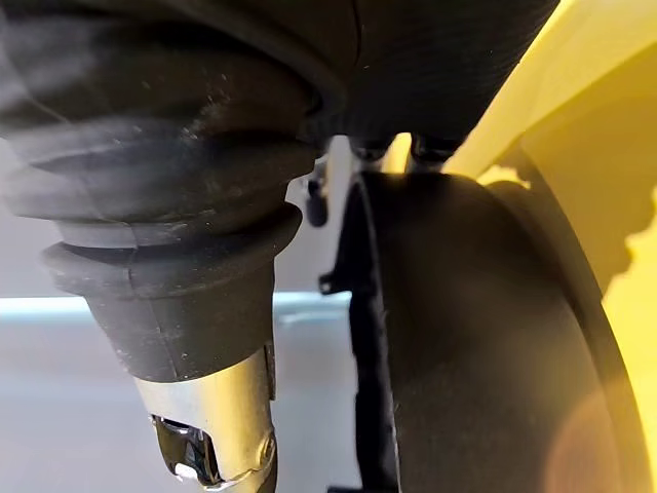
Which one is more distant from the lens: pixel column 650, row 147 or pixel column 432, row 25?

Of the two, pixel column 650, row 147 and pixel column 432, row 25, the farther is pixel column 650, row 147.

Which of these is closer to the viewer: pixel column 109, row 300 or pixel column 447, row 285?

Of pixel column 109, row 300 and pixel column 447, row 285, the lower depth value goes to pixel column 109, row 300.

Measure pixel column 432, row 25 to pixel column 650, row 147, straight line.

Straight-line distance, pixel column 432, row 25 to pixel column 650, row 147: 76 mm.

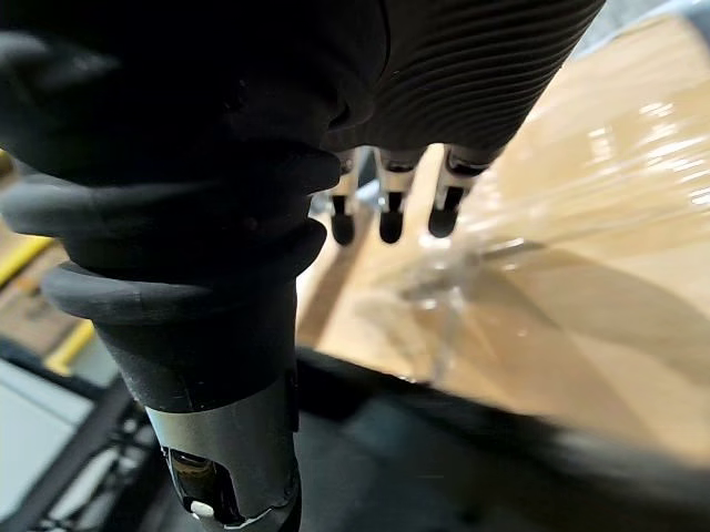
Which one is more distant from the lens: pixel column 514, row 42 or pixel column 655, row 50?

Of the two, pixel column 514, row 42 and pixel column 655, row 50, the farther is pixel column 655, row 50.

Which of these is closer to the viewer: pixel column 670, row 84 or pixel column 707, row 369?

Of pixel column 670, row 84 and pixel column 707, row 369, the lower depth value goes to pixel column 707, row 369.

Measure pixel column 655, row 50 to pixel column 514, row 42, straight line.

Straight-line distance, pixel column 655, row 50 to pixel column 514, row 42: 161 mm.

